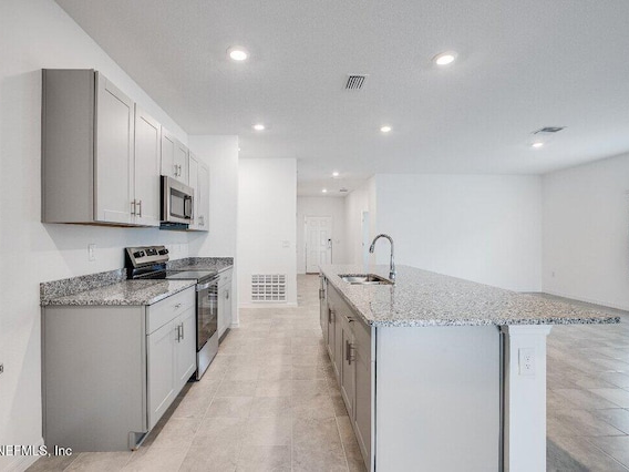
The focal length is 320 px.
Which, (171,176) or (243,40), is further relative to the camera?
(171,176)

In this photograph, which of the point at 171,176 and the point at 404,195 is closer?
the point at 171,176

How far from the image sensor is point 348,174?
282 inches

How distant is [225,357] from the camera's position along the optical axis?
10.7 ft

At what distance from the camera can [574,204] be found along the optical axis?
21.0ft

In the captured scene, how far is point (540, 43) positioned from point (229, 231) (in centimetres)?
372

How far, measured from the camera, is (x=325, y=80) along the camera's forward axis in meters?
2.83

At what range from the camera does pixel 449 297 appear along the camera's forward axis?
1790 millimetres

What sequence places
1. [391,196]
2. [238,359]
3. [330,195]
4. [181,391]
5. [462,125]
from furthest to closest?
[330,195] → [391,196] → [462,125] → [238,359] → [181,391]

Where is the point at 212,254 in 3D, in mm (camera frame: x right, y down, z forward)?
(-1417, 252, 4311)

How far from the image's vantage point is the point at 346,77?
277 cm

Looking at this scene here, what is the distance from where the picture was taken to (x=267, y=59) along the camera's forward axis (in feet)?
8.17

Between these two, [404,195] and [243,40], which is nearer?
[243,40]

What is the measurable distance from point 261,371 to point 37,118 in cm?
249

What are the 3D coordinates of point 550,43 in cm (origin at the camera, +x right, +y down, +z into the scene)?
(171, -139, 235)

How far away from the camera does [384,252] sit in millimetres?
7114

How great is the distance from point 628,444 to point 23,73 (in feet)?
13.4

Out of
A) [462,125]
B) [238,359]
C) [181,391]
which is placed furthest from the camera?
[462,125]

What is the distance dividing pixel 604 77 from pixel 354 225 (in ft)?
22.1

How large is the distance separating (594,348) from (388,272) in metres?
2.63

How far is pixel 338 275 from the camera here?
9.56ft

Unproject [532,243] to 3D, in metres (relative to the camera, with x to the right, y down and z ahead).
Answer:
(4.92, 0.16, 7.32)

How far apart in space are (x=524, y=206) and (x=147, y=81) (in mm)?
7716
